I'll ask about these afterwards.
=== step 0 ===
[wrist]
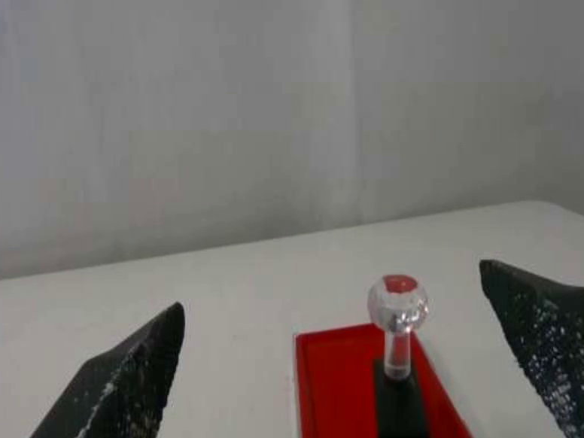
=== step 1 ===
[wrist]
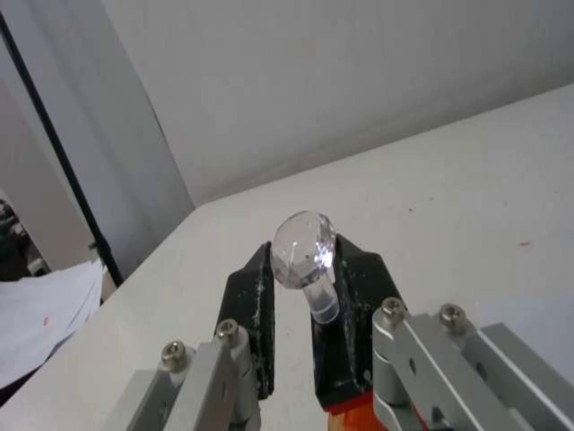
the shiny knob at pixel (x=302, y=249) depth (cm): 11.6
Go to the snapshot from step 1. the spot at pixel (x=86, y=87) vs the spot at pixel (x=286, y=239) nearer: spot at pixel (x=286, y=239)
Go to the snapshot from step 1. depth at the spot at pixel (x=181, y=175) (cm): 66.6
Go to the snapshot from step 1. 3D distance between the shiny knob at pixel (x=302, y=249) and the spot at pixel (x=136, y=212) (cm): 75.5
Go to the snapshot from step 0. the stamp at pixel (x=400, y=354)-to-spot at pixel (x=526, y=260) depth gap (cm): 15.3
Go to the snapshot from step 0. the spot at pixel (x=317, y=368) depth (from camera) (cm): 24.6
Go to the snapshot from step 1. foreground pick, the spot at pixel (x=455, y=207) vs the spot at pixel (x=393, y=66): spot at pixel (x=455, y=207)
